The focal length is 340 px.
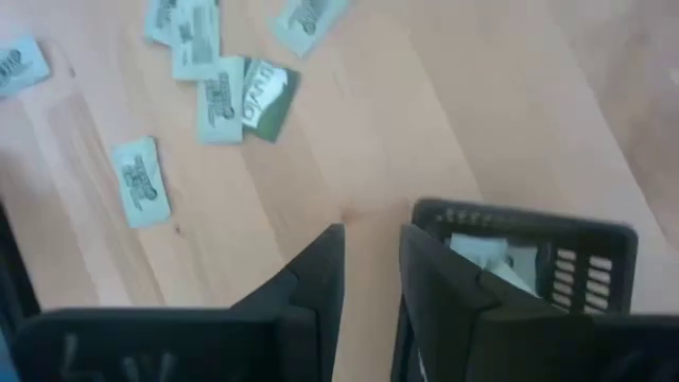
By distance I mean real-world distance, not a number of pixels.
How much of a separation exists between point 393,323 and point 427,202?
0.326 ft

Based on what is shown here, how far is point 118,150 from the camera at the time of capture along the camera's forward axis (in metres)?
0.26

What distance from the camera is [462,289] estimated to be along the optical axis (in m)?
0.07

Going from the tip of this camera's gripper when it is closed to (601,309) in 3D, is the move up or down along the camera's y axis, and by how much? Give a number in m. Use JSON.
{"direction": "down", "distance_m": 0.045}

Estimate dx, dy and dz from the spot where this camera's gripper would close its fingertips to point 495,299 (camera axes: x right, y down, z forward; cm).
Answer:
(1.9, 0.2, -4.4)

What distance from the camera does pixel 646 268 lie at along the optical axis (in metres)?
0.22

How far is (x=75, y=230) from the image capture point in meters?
0.26

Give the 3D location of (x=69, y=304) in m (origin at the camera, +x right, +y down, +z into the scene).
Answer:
(-0.198, 0.083, 0.255)

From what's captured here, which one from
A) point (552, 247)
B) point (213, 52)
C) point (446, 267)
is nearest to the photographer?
point (446, 267)

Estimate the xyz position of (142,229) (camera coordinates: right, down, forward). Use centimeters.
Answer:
(-14.2, 2.8, 25.2)

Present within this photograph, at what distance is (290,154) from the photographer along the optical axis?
245 mm

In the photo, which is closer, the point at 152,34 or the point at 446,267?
the point at 446,267

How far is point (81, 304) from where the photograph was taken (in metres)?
0.25

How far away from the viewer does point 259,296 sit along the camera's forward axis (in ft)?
0.21

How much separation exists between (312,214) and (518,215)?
128 millimetres

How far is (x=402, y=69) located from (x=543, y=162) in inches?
4.48

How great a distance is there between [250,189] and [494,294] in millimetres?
203

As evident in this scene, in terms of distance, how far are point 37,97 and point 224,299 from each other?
0.692ft

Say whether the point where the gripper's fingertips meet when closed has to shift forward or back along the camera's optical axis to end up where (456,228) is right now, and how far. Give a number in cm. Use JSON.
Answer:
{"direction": "forward", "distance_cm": 10.8}

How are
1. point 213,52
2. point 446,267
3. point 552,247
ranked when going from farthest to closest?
point 213,52 > point 552,247 > point 446,267

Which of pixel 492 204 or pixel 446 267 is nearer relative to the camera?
pixel 446 267

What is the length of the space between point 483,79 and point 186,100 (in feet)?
0.69

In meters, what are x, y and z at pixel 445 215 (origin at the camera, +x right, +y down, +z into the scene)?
(0.060, 0.014, 0.195)

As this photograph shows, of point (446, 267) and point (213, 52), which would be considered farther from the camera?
point (213, 52)

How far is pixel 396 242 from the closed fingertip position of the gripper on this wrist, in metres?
0.13

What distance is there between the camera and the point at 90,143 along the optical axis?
258 millimetres

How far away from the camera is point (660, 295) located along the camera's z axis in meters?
0.22
